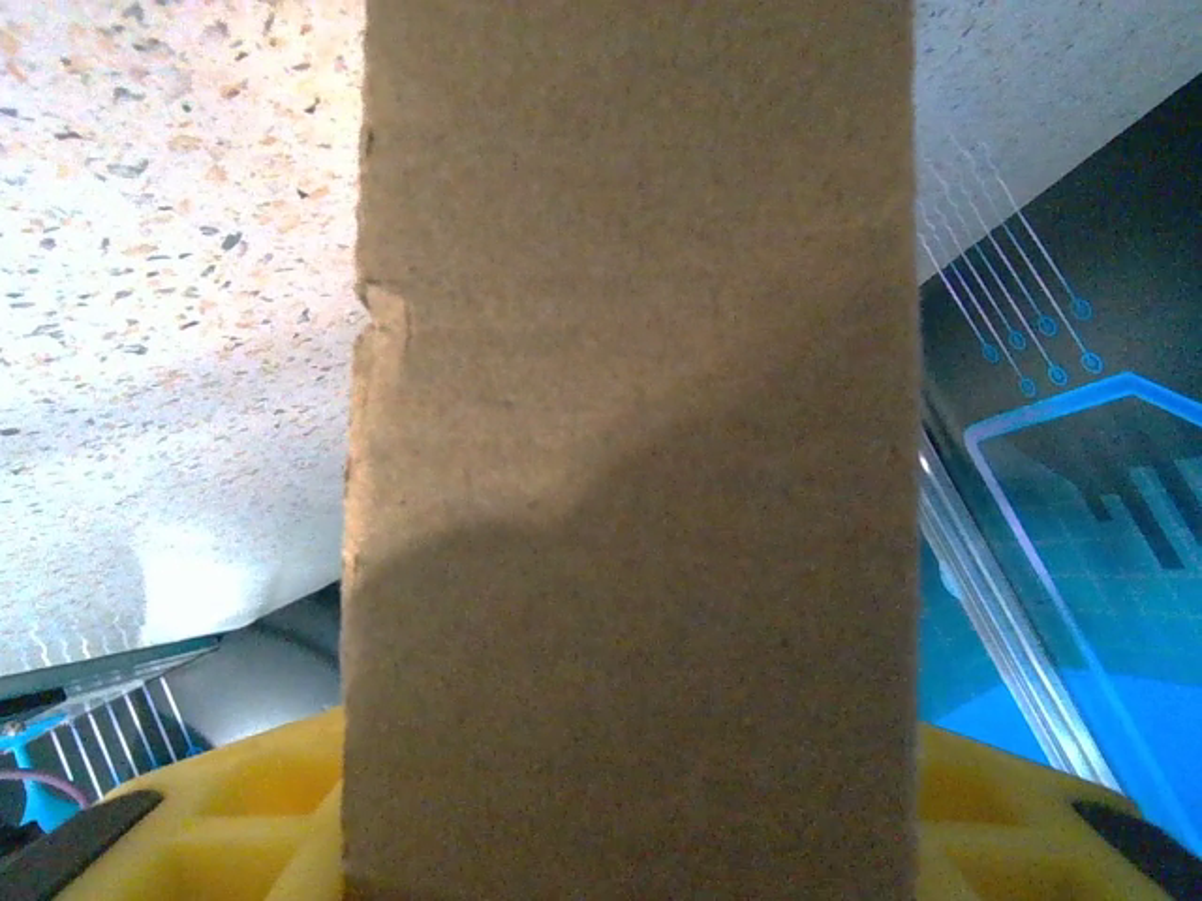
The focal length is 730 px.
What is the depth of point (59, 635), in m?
0.353
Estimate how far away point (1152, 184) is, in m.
0.435
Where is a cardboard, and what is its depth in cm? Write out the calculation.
Location: (628, 646)
Endpoints: (352, 450), (913, 450)
Apparent size = 913 - 352 = 561 px
Physical size ≈ 3.9 cm
Distance from the camera = focal length * physical size / apparent size = 730 * 3.9 / 561 = 5.1 cm
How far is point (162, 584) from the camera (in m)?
0.356
